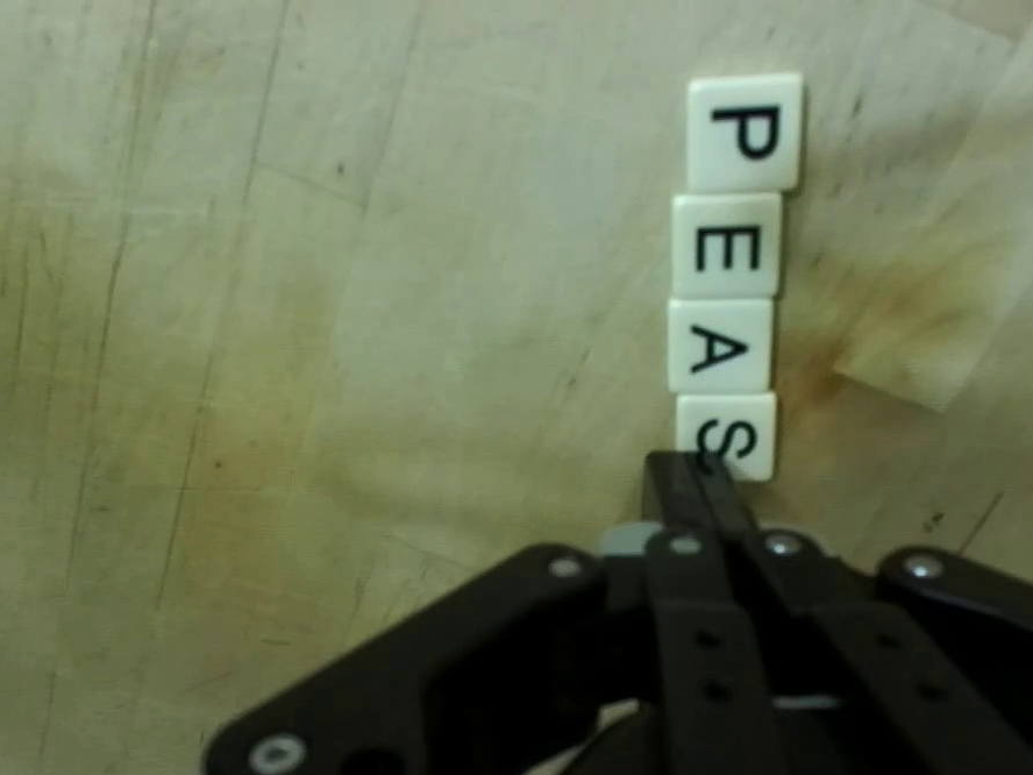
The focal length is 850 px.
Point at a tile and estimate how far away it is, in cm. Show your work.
Pixel: (745, 108)
Opposite edges: (686, 133), (802, 133)
Size in pixels = 802 - 686 = 116 px
True size ≈ 1.9 cm
Depth = focal length × true size / size in pixels = 850 × 1.9 / 116 = 13.9 cm
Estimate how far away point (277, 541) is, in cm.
19.9
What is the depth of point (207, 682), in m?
0.221
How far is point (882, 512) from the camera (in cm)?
17.3
